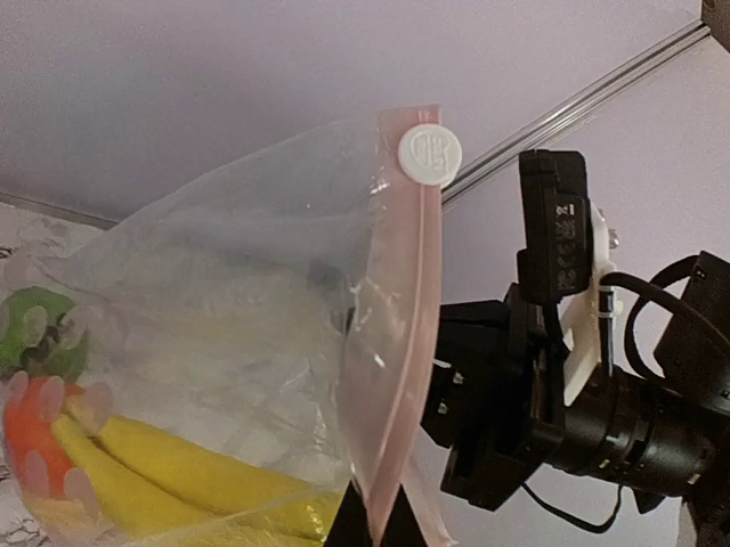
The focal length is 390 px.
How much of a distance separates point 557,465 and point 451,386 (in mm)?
65

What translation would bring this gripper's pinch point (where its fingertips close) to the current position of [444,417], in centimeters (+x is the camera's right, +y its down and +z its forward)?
(3.2, 1.0, 7.5)

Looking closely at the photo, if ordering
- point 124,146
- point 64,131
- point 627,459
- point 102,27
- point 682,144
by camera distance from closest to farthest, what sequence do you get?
point 627,459 < point 102,27 < point 64,131 < point 124,146 < point 682,144

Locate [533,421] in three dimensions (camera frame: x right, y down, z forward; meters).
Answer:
(0.057, 0.050, 0.123)

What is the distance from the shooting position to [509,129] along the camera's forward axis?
0.600 meters

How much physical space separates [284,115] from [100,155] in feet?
0.792

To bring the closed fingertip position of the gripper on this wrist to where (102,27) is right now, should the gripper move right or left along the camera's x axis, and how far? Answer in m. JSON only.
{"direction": "left", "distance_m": 0.264}

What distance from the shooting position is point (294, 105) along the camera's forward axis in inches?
17.27

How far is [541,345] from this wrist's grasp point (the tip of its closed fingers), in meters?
0.100

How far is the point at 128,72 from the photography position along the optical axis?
0.309 metres

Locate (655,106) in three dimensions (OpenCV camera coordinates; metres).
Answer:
(0.483, -0.298, 0.488)

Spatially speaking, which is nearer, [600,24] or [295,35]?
[295,35]

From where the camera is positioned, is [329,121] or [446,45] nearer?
[446,45]

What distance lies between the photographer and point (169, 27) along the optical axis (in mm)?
289

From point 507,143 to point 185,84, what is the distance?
1.706 ft

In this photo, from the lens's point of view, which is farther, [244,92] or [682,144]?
[682,144]

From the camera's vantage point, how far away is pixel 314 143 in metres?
0.458

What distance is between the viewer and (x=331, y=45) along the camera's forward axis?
37.8cm

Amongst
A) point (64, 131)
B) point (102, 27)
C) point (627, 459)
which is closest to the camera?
point (627, 459)

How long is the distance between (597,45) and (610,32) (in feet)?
0.110

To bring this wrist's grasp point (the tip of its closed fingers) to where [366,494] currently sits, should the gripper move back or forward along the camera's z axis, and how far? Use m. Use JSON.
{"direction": "back", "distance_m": 0.017}

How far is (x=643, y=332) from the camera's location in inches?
18.21

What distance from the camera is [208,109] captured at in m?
0.397

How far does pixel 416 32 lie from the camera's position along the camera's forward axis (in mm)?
392

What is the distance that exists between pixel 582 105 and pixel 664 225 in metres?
0.249

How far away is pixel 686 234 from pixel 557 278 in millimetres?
525

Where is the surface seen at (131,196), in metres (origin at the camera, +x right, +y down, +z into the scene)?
(-0.334, -0.117, 0.455)
